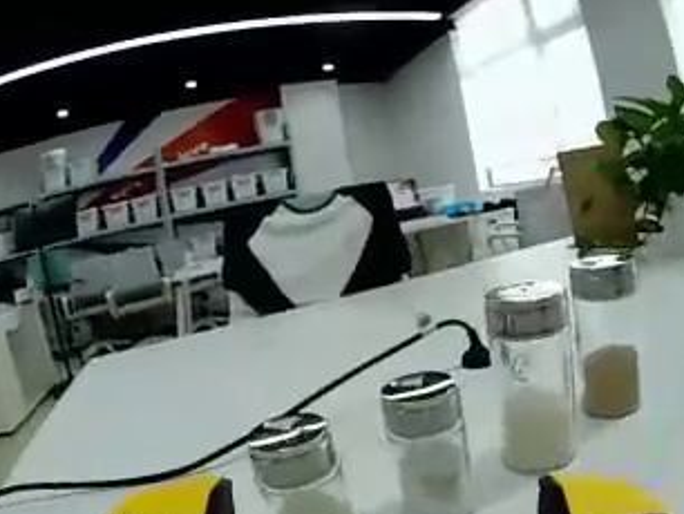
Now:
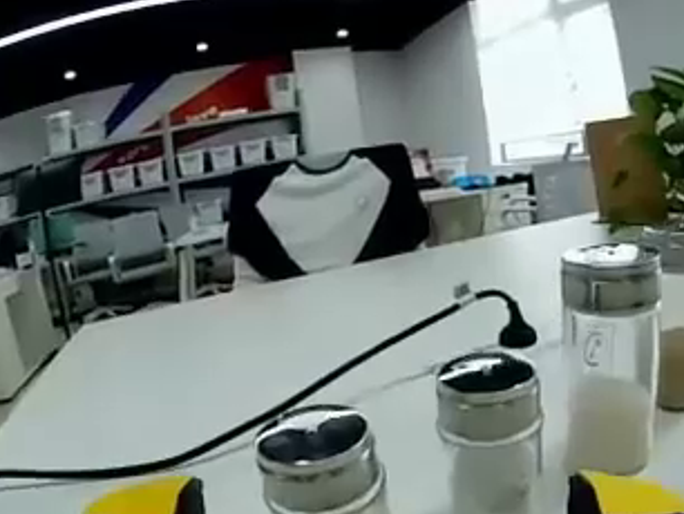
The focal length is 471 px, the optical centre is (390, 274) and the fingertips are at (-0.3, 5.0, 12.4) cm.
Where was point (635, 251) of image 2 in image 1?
[554, 285]
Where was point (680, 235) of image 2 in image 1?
[602, 267]
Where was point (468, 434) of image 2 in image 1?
[406, 434]
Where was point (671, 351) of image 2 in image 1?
[599, 366]
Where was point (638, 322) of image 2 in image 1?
[558, 344]
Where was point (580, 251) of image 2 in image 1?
[506, 287]
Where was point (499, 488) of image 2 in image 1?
[431, 477]
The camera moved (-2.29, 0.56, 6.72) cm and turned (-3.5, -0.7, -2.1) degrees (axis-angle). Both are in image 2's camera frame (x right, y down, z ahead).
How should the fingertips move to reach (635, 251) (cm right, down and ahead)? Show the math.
Same point in image 1: (554, 285)
Lens distortion: too large to triangulate
Estimated depth ≈ 22.6 cm
Right of the camera ≈ 13.0 cm
Down from the camera ≈ -1.2 cm
Offset = (right, down, depth) - fingertips = (13.0, -1.2, 22.6) - (-0.3, 5.0, 12.4) = (13.3, -6.2, 10.2) cm
Is that point where the fingertips would close? no
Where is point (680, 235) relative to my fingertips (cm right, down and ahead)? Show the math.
Same point in image 1: (602, 267)
Lens distortion: too large to triangulate
Estimated depth ≈ 25.0 cm
Right of the camera ≈ 17.9 cm
Down from the camera ≈ -2.4 cm
Offset = (right, down, depth) - fingertips = (17.9, -2.4, 25.0) - (-0.3, 5.0, 12.4) = (18.2, -7.4, 12.6) cm
Is that point where the fingertips would close? no
